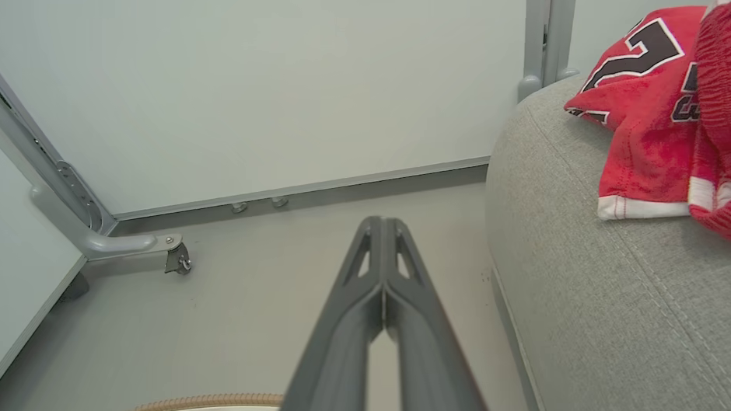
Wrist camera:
Taking depth into account, the point at (204, 134) and the point at (368, 193) are 37.1 cm apart.
Taking depth into account, the point at (124, 109) and the point at (253, 358) are 53.2 cm apart.
Taking depth into account, the point at (626, 98) and the point at (502, 144) are 17.3 cm apart.
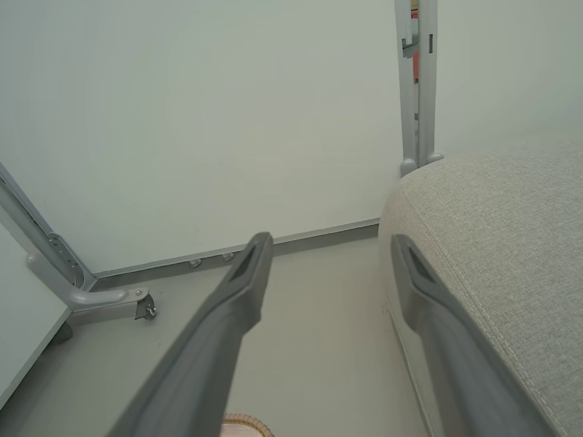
Taking depth into account, the point at (78, 412) and the point at (305, 169) are 72.6 cm apart.
Taking depth into account, the point at (313, 417) and the point at (376, 131) are 60.4 cm apart.
Taking depth into account, the point at (143, 318) and the point at (57, 79) are 59.9 cm apart.
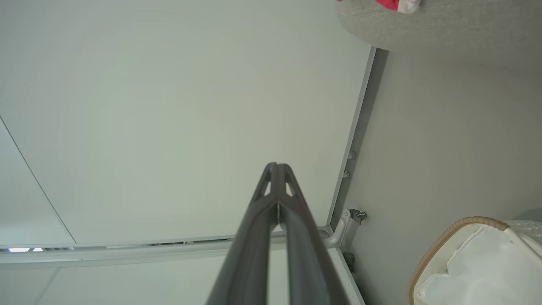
Taking depth into account, the point at (59, 43) and the point at (172, 89) are 31.5 cm apart.
Taking depth into account, the point at (407, 253) and the point at (381, 232) are 12.4 cm apart.
Taking depth into account, the point at (343, 267) and the point at (468, 294) are 50.5 cm apart.
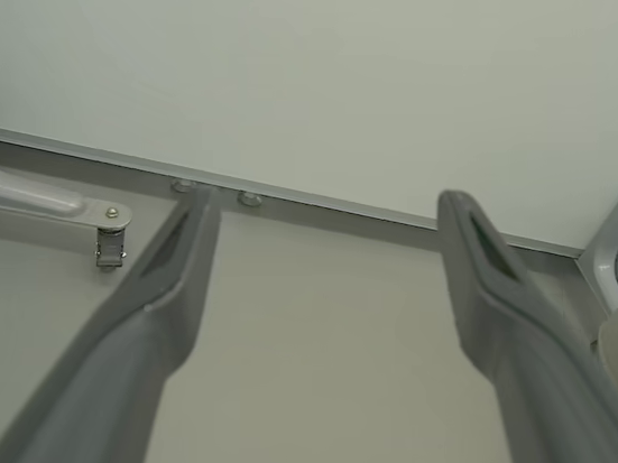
Taking depth into account, the point at (241, 187) and the point at (317, 172) are 11.4 cm apart.
Taking depth into account, the point at (467, 239) and the point at (374, 357) are 65.6 cm apart.
Taking depth into account, the point at (386, 123) and the point at (261, 148) are 17.6 cm apart.
